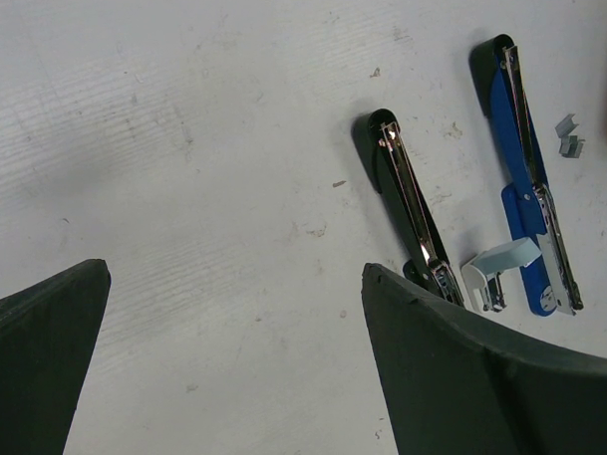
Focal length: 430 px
Which way should I jog the tool to line it up with the blue stapler, left or right? Format: JSON
Answer: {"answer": "right"}
